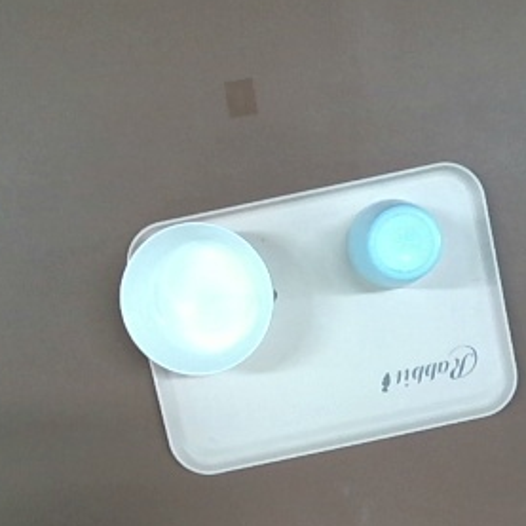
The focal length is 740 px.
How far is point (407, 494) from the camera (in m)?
0.65
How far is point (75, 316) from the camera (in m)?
0.63
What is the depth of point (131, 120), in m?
0.61
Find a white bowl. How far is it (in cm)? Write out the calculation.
Pixel: (194, 285)
Endpoints: (120, 299), (272, 299)
Size in the image = 272 - 120 = 152 px
Physical size ~ 11.8 cm
Depth = focal length * physical size / size in the image = 740 * 11.8 / 152 = 57.4 cm
